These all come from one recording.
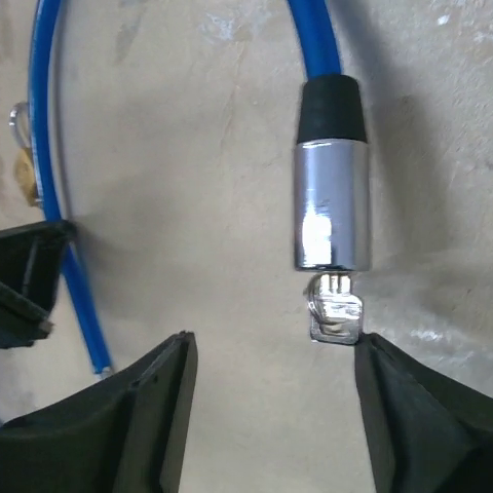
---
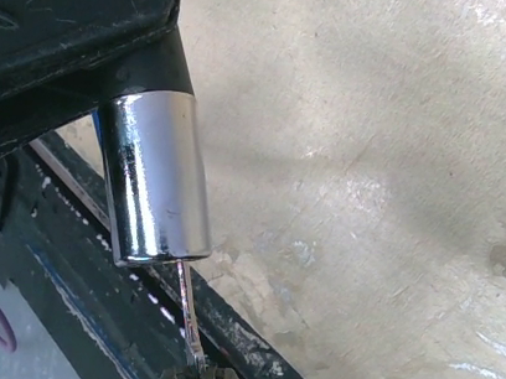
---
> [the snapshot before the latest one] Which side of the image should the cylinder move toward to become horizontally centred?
left
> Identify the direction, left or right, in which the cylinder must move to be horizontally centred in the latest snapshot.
right
